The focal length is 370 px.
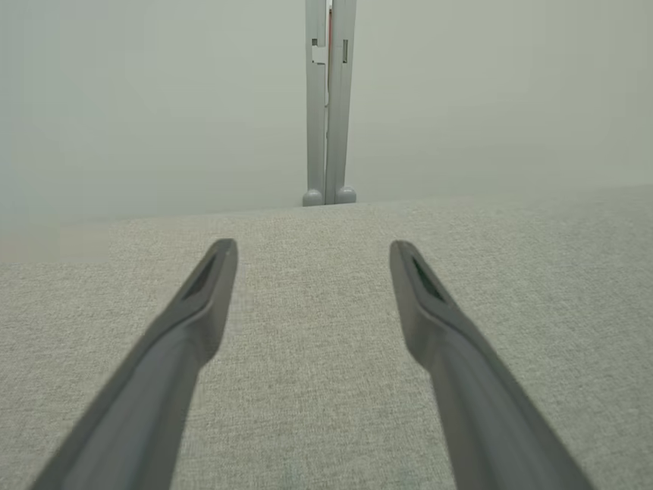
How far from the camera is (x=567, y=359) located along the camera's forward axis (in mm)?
219

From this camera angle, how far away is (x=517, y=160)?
76.7 centimetres

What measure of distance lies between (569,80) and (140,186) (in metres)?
0.810

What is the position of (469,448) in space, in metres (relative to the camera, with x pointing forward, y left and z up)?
(0.062, -0.023, -0.033)

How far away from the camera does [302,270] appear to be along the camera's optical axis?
281 mm

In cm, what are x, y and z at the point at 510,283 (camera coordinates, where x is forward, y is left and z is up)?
(27.4, -13.2, -2.7)

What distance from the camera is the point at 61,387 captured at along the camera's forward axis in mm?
192

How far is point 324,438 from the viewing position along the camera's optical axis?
0.176 m

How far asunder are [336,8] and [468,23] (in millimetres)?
223

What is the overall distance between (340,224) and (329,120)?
1.170ft

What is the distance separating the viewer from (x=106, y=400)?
0.194ft

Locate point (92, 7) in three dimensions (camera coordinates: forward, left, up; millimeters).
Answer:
(474, 326, 331)

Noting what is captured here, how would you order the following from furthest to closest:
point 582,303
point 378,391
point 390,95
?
point 390,95, point 582,303, point 378,391

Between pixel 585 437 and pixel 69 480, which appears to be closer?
pixel 69 480

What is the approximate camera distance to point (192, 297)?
0.082 m

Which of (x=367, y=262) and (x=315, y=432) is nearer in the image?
(x=315, y=432)

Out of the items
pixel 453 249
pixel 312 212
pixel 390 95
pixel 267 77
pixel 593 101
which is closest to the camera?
pixel 453 249

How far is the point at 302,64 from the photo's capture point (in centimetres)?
58.1

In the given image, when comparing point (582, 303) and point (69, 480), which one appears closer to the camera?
point (69, 480)

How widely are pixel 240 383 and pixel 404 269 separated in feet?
0.458

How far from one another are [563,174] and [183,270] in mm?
834

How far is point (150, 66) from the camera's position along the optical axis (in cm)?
53.1

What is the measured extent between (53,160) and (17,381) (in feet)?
1.672
